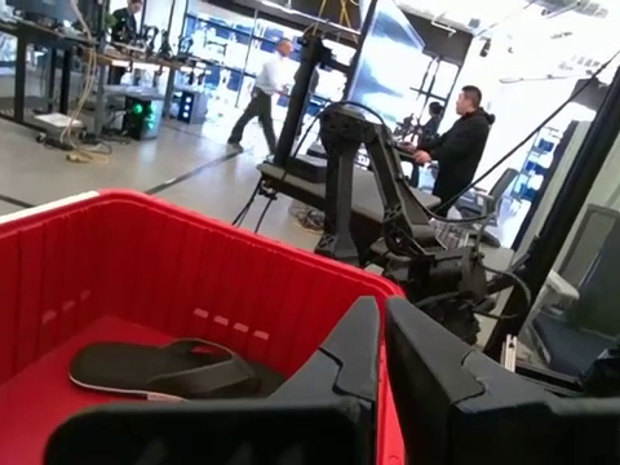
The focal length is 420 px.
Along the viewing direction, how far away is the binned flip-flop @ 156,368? 564mm.
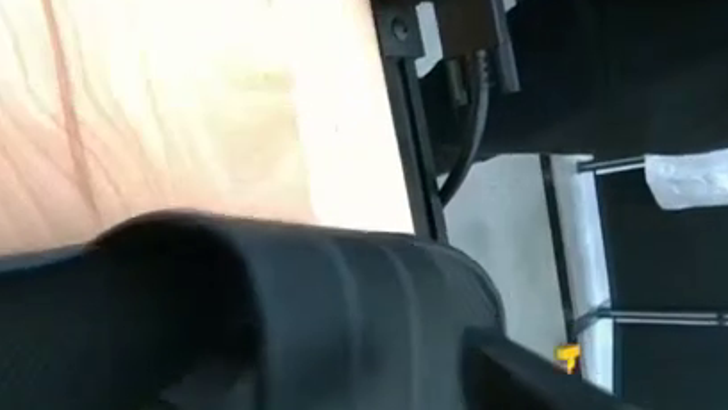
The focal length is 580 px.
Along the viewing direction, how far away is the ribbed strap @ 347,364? 119mm.
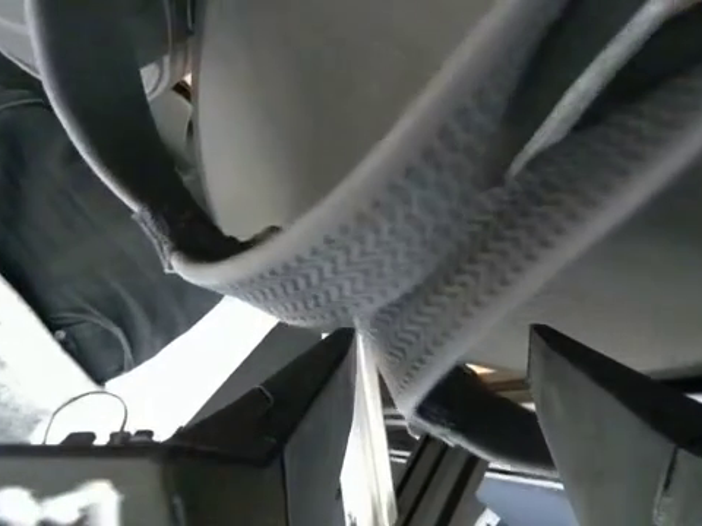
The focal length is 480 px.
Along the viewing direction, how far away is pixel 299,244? 83mm.
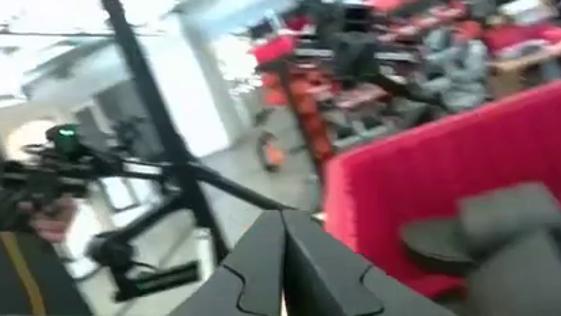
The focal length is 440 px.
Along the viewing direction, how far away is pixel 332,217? 422mm.
